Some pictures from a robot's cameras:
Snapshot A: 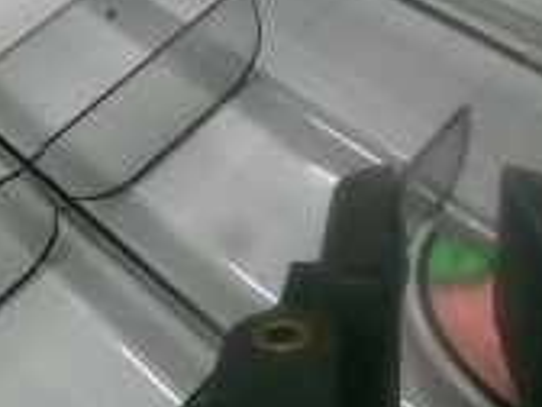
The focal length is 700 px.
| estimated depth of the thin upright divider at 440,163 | 0.129 m |
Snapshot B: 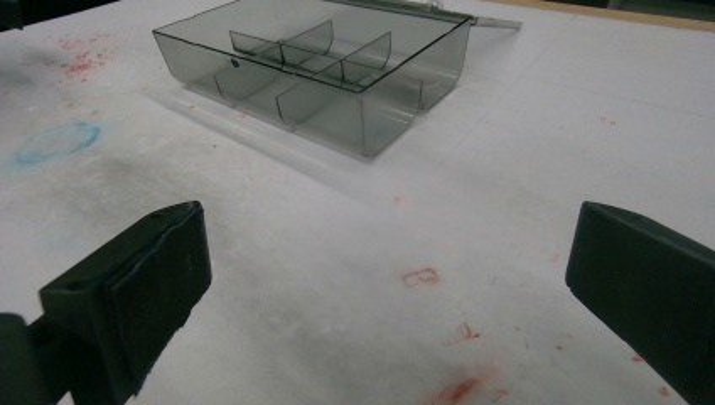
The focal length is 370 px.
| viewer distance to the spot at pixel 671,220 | 0.164 m |
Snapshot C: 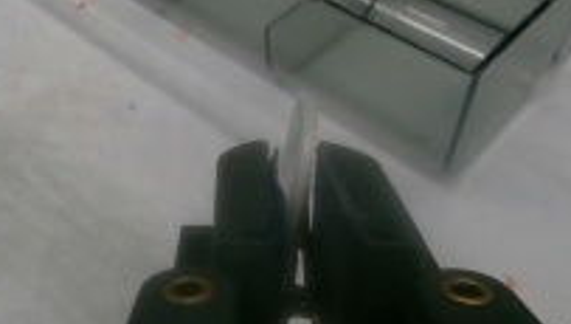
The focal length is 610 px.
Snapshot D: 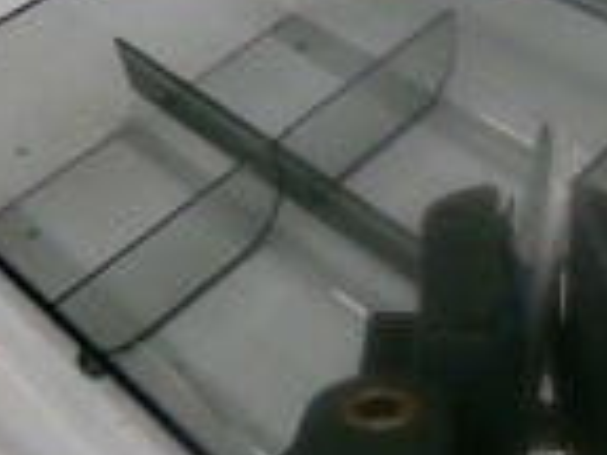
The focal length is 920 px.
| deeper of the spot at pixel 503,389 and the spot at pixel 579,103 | the spot at pixel 579,103 |
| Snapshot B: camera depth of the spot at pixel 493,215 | 0.171 m |
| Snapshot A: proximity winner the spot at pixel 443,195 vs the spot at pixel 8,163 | the spot at pixel 443,195 |
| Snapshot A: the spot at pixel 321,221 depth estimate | 0.148 m |
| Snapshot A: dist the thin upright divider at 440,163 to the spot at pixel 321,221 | 0.030 m |
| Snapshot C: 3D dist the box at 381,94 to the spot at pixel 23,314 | 0.106 m |
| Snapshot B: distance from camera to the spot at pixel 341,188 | 0.190 m |
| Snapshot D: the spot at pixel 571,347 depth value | 0.092 m |
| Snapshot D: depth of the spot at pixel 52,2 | 0.223 m |
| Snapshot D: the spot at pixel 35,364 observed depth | 0.211 m |
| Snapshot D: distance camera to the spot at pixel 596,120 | 0.216 m |
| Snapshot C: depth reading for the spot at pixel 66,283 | 0.151 m |
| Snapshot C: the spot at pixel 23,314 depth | 0.145 m |
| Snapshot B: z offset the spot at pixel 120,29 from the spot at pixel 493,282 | 0.248 m |
